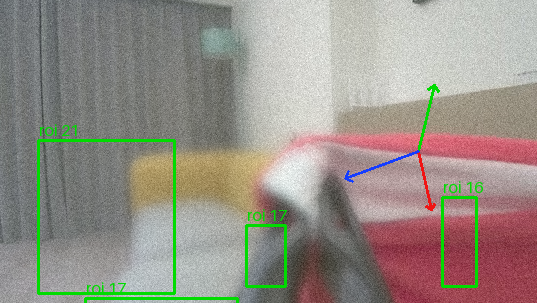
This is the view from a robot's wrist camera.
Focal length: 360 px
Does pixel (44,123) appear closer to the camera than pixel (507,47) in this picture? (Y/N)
N
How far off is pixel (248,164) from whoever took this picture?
Its depth is about 2.09 metres.
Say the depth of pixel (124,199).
About 3.19 metres from the camera.
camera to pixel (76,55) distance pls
I'd estimate 3.07 metres.
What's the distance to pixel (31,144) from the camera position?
2.97 metres, roughly.
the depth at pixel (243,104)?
The depth is 3.18 metres.
